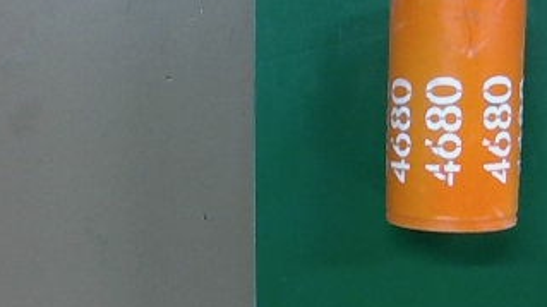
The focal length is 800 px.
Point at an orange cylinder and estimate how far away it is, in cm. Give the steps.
Location: (455, 33)
Edges: (387, 105), (521, 109)
Span in pixels = sqrt((521 - 387)^2 + (109 - 105)^2) = 134 px
Actual span ≈ 4.7 cm
Distance = focal length * actual span / span in pixels = 800 * 4.7 / 134 = 28.1 cm
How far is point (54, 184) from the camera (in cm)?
37.6
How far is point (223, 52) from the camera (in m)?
0.366
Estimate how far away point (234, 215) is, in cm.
37.6
